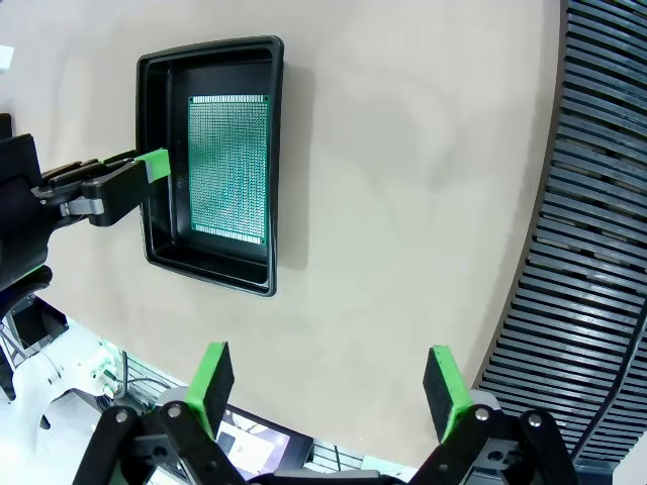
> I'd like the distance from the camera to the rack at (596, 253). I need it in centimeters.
18 cm
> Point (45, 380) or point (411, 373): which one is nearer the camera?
Point (411, 373)
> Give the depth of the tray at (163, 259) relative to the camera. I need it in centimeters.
31 cm
